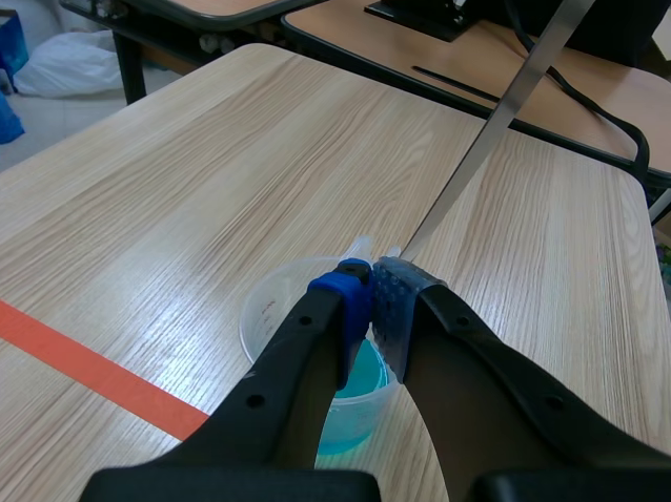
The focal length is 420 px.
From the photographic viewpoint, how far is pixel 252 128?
1.608 ft

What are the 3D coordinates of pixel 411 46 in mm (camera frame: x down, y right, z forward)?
(-375, 139, 758)

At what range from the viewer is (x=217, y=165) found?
0.43 meters

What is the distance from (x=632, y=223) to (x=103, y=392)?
21.96 inches

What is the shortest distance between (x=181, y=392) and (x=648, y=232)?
0.52 metres

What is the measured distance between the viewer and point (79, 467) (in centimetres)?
22.8

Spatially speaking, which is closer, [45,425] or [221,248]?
[45,425]

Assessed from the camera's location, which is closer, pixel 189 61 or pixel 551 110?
pixel 551 110

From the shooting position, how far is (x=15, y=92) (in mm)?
1867

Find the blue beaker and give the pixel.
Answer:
[264, 315]

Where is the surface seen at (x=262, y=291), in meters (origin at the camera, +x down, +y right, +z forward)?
(0.023, -0.041, 0.234)

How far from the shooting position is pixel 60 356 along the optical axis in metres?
0.27

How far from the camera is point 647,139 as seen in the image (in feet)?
2.13

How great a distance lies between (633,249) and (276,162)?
0.40 m

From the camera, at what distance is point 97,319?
0.29 m

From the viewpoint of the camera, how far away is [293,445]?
0.224 ft

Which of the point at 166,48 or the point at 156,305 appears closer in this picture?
the point at 156,305

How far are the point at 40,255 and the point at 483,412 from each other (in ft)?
1.17
